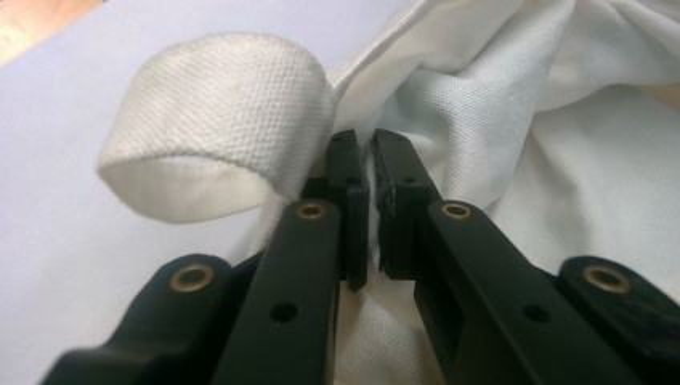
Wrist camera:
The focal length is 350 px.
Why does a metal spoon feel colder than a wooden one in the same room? Metal conducts heat away from your hand faster than wood does.
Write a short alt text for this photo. Black robot gripper at white looped fabric
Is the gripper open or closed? Nearly closed
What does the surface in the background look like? A plain, pale, smooth surface
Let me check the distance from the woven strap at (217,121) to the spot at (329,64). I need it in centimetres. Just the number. 18.3
